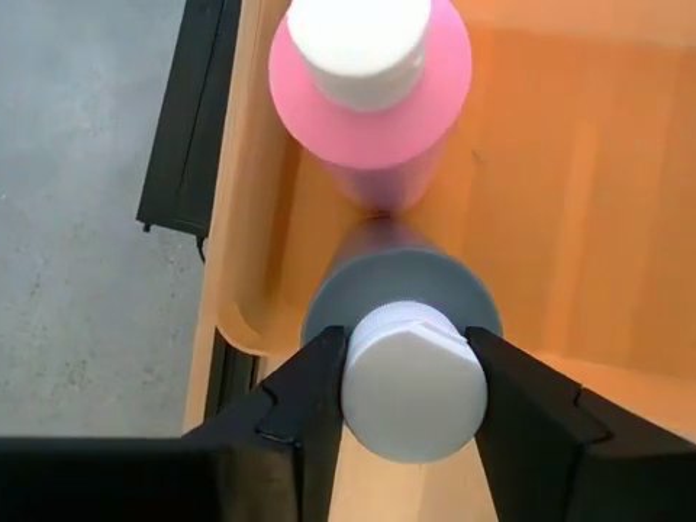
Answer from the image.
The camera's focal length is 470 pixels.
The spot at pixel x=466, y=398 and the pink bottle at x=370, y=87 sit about 5.9 cm from each other.
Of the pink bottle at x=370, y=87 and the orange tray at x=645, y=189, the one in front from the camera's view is the pink bottle.
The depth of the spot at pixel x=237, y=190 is 19.8 cm.
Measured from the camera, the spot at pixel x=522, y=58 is 23.1 cm away.
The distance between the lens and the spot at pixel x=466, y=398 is 8.5 cm.
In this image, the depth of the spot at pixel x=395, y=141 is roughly 10.2 cm.
